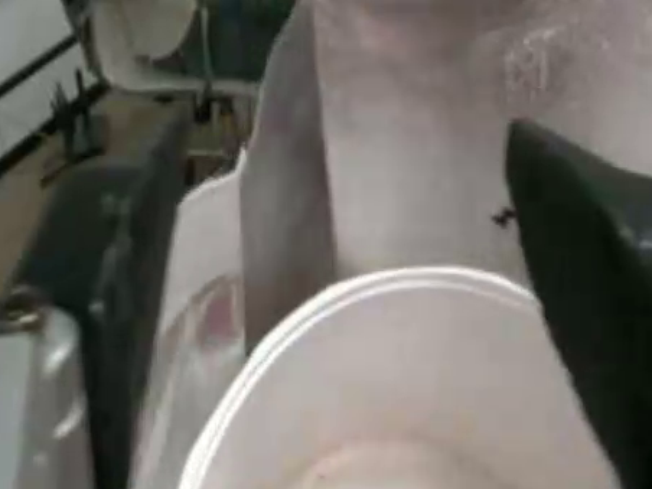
[INFO] depth reading for pixel (346, 28) (inches): 11.4
[INFO] pixel (346, 28)–pixel (372, 22) distance (inches): 0.4
[INFO] pixel (372, 22) depth from viewpoint (inches): 11.4
[INFO] pixel (595, 108) z distance from camera (inches): 11.3
[INFO] pixel (517, 106) depth (inches): 12.0
[INFO] pixel (468, 150) vs pixel (646, 39) closest: pixel (646, 39)
[INFO] depth of pixel (616, 127) (inches): 11.1
